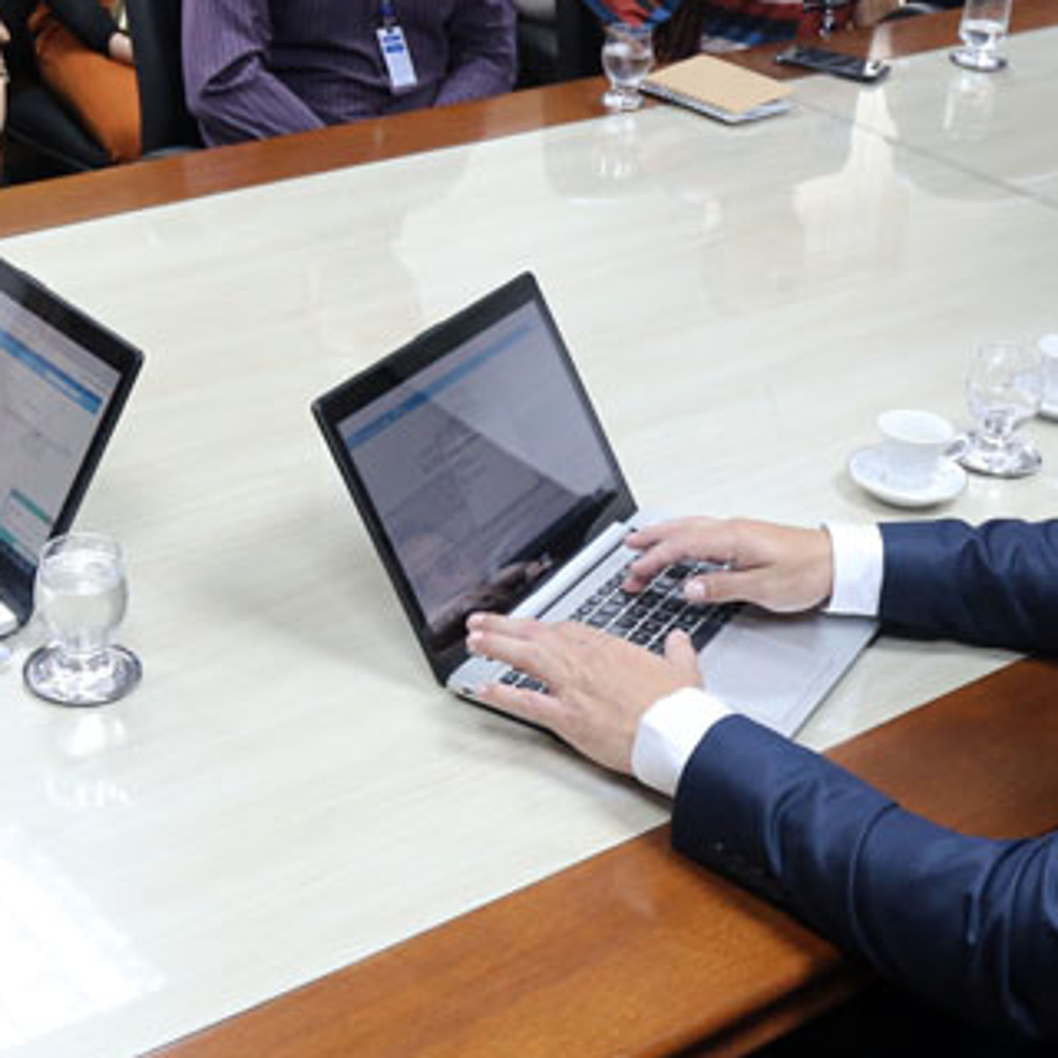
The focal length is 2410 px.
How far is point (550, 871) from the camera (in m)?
1.502
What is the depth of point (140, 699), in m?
1.626
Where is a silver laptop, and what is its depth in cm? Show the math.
Location: (537, 514)
Edges: (358, 375), (808, 712)
Apparent size = sqrt((808 - 358)^2 + (712 - 375)^2) = 562 px
Physical size ≈ 39.6 cm
Distance = focal length * physical size / apparent size = 2410 * 39.6 / 562 = 169.8 cm
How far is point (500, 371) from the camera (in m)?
1.721
